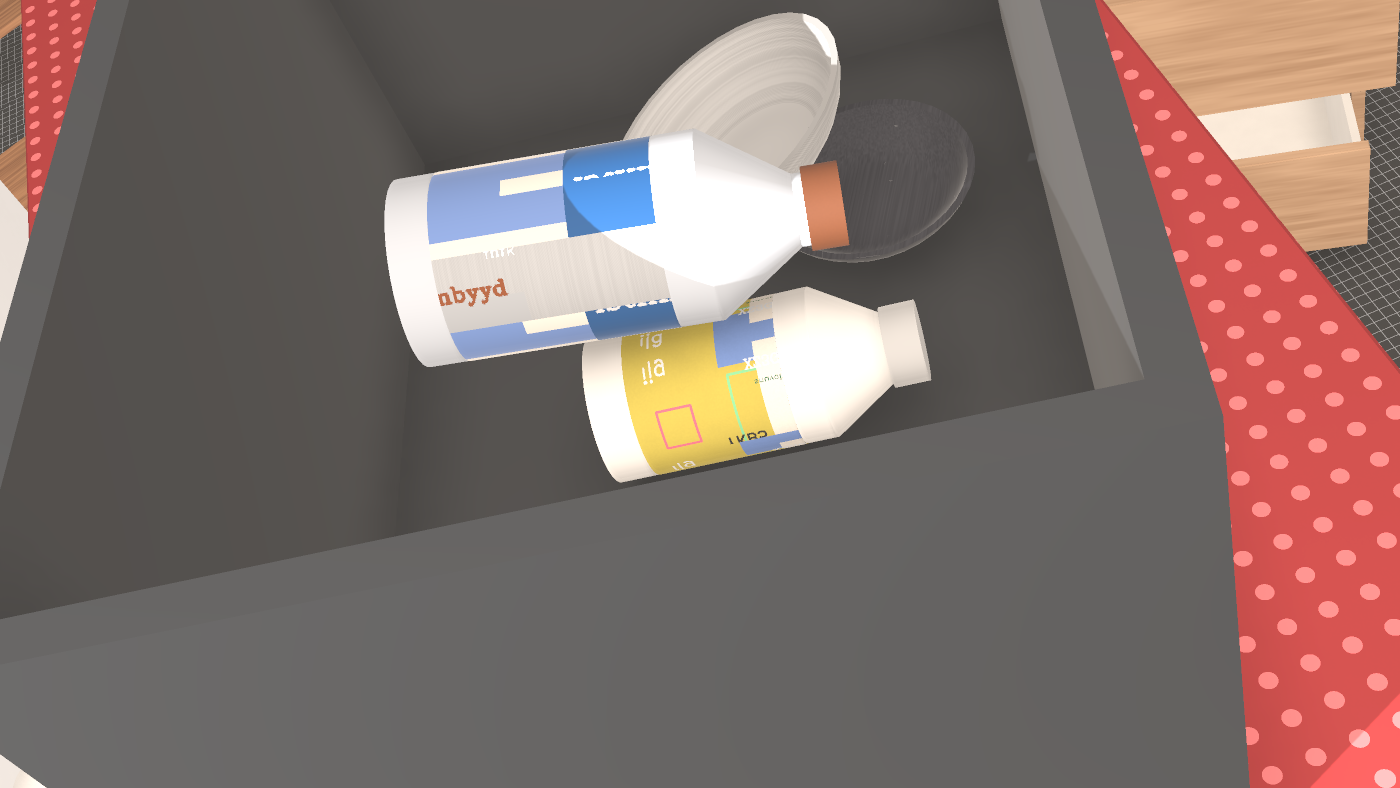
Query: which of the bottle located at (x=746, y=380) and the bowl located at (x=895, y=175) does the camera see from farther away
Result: The bowl is further away.
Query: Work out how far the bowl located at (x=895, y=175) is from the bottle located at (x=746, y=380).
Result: Straight line: 14.9 cm.
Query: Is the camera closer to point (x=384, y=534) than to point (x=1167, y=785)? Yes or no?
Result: No
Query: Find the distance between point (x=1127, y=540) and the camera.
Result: Maybe 36.5 cm.
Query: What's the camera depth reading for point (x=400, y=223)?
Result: 57.1 cm.
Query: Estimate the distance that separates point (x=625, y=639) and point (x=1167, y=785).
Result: 17.2 cm or so.
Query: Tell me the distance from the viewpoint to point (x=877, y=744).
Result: The depth is 43.4 cm.
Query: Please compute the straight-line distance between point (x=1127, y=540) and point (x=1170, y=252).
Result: About 6.3 cm, straight-line.
